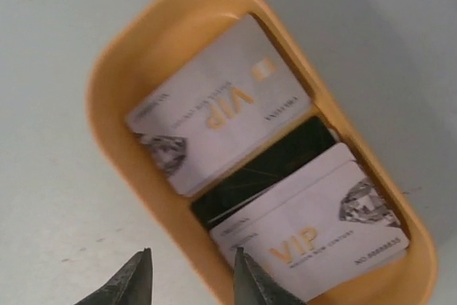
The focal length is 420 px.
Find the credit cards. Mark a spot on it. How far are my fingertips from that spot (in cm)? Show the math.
Where the fingertips would meet: at (191, 259), depth ~ 14.9 cm
Credit cards: at (218, 104), depth ~ 21.9 cm
Ahead = object depth - fingertip depth = 21.9 - 14.9 = 7.0 cm
Right of the fingertips ~ 1.3 cm
Down from the fingertips ~ -7.3 cm
Straight-line distance = sqrt(ahead**2 + right**2 + down**2) = sqrt(7.0**2 + 1.3**2 + (-7.3)**2) = 10.2 cm
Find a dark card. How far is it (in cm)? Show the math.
Pixel: (262, 171)
Edges: (197, 218), (326, 127)
Apparent size = sqrt((326 - 197)**2 + (218 - 127)**2) = 158 px
Real size ~ 8.4 cm
Depth = focal length * real size / apparent size = 420 * 8.4 / 158 = 22.3 cm
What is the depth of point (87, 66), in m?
0.24
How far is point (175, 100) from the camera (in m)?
0.22
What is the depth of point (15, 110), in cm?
26.0
